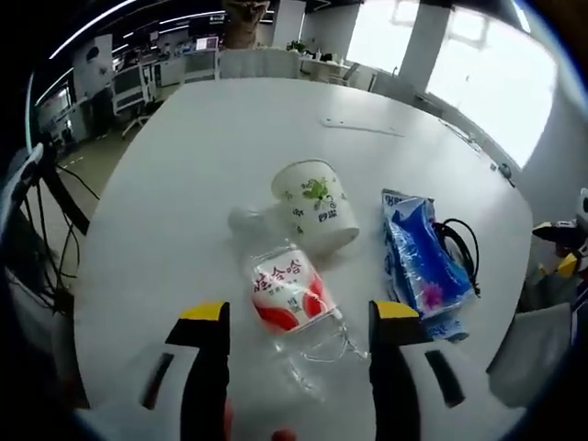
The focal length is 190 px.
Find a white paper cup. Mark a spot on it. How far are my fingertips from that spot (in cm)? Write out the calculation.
Where the fingertips would meet: pixel (296, 294), depth ≈ 12.4 cm
White paper cup: pixel (315, 207), depth ≈ 17.1 cm
Ahead = object depth - fingertip depth = 17.1 - 12.4 = 4.7 cm
Right of the fingertips ≈ 1.6 cm
Down from the fingertips ≈ -6.1 cm
Distance = sqrt(ahead^2 + right^2 + down^2) = sqrt(4.7^2 + 1.6^2 + (-6.1)^2) = 7.9 cm
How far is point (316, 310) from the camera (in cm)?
10.8
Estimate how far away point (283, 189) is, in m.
0.187
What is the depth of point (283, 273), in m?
0.121
